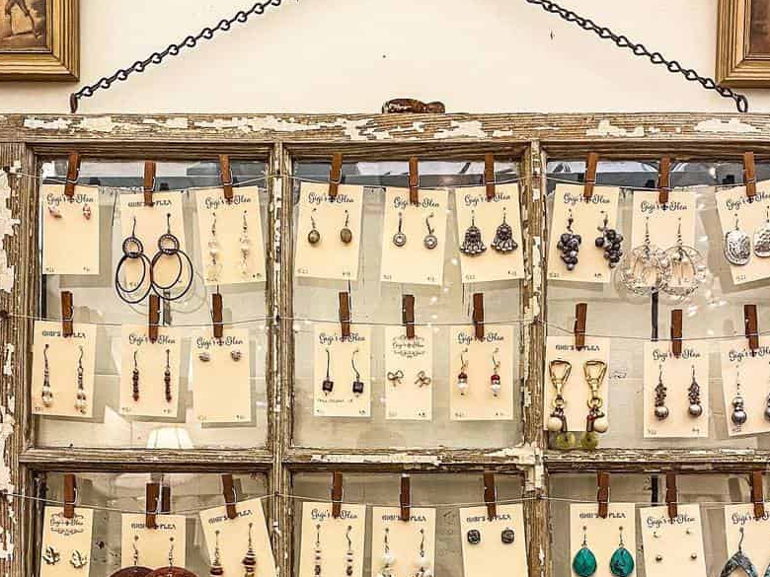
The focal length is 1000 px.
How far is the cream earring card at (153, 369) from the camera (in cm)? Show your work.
Endpoints: (143, 330), (143, 419)
True span ~ 11.7 cm
Span in the image = 419 - 330 = 89 px
Depth = focal length * true span / span in the image = 1000 * 11.7 / 89 = 131.5 cm
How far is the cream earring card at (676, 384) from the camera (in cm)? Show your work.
Endpoints: (668, 341), (668, 438)
True span ~ 12.7 cm
Span in the image = 438 - 341 = 97 px
Depth = focal length * true span / span in the image = 1000 * 12.7 / 97 = 130.9 cm
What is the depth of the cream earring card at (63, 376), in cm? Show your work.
Endpoints: (59, 323), (56, 418)
True span ~ 12.6 cm
Span in the image = sqrt((59 - 56)**2 + (418 - 323)**2) = 95 px
Depth = focal length * true span / span in the image = 1000 * 12.6 / 95 = 132.6 cm
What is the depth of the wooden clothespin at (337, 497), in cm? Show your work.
Endpoints: (336, 471), (336, 518)
True span ~ 6.1 cm
Span in the image = 518 - 471 = 47 px
Depth = focal length * true span / span in the image = 1000 * 6.1 / 47 = 129.8 cm
